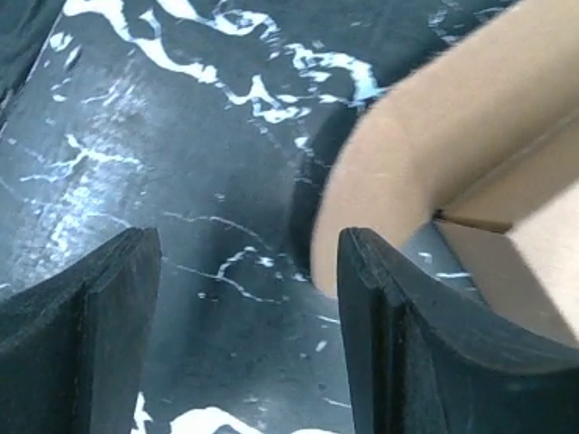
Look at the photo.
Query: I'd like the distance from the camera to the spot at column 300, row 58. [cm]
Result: about 21.7 centimeters
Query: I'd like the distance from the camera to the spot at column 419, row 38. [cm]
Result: about 22.1 centimeters
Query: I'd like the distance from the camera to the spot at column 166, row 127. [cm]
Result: about 21.4 centimeters
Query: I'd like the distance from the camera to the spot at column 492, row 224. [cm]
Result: about 17.7 centimeters
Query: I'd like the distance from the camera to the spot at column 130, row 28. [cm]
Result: about 21.1 centimeters
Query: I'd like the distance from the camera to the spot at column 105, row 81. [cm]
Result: about 21.1 centimeters
